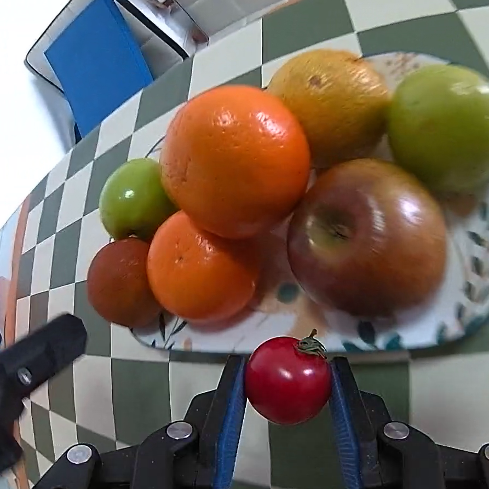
**Question:** the brownish-red fruit at (119, 294) or the dark red apple at (366, 232) nearer to camera
**Answer:** dark red apple

**Question:** From this photo, how wide is the dark red apple at (366, 232) (cm)? Just the number.
**Answer:** 6.7

